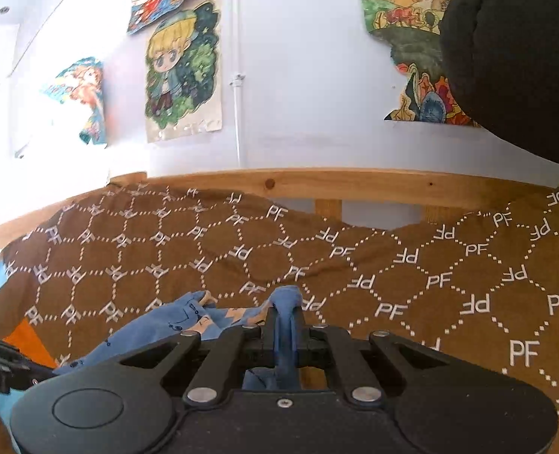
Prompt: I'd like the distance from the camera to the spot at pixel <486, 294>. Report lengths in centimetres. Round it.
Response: roughly 22 centimetres

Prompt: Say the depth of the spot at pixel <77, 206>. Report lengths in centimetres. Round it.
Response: roughly 44 centimetres

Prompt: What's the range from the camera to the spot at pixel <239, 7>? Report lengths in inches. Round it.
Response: roughly 19 inches

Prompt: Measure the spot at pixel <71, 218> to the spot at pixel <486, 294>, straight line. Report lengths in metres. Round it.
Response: roughly 0.64 metres

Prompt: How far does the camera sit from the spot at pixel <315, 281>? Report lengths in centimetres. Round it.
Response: roughly 38 centimetres

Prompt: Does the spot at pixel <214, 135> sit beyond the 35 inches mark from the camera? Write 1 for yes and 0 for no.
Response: 0

